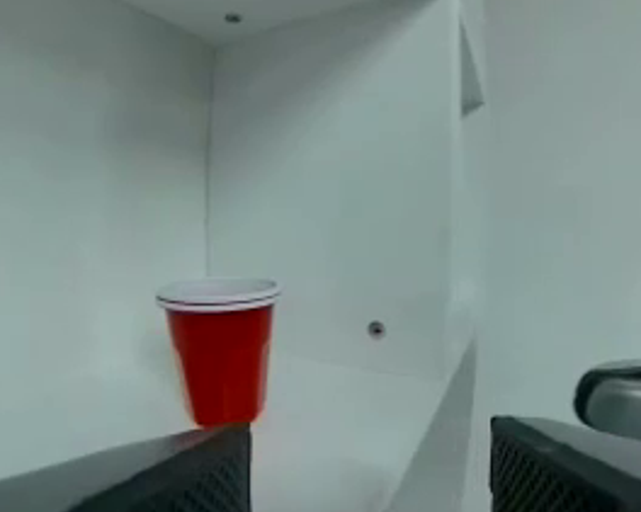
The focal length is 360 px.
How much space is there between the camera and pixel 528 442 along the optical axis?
6.6 cm

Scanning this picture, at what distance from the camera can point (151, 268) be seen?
32.3cm

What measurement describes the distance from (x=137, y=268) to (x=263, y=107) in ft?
0.597

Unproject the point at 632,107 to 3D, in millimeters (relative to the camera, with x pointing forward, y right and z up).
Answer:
(475, 536, 265)

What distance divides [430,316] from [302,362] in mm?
124

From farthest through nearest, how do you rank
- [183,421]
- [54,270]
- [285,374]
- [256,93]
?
1. [256,93]
2. [285,374]
3. [54,270]
4. [183,421]

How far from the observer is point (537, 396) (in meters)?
0.575

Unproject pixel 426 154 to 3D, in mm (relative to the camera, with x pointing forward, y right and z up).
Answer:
(262, 78, 77)

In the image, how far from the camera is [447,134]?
0.252m

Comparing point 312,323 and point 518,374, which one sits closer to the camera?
point 312,323

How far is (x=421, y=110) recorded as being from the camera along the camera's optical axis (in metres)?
0.260

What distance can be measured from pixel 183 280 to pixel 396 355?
21.4 centimetres

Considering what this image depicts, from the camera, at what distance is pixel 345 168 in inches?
11.63

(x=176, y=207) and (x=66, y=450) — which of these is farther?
(x=176, y=207)

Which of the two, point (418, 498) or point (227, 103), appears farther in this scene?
point (418, 498)

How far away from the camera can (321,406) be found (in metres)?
0.242

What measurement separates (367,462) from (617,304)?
23.26 inches

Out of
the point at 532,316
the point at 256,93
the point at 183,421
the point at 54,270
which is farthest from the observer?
the point at 532,316

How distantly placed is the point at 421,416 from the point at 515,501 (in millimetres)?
166

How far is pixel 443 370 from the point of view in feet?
0.895

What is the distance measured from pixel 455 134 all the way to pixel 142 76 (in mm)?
265

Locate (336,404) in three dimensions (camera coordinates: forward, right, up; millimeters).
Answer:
(245, 9, -103)

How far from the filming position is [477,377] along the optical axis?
61.5 cm
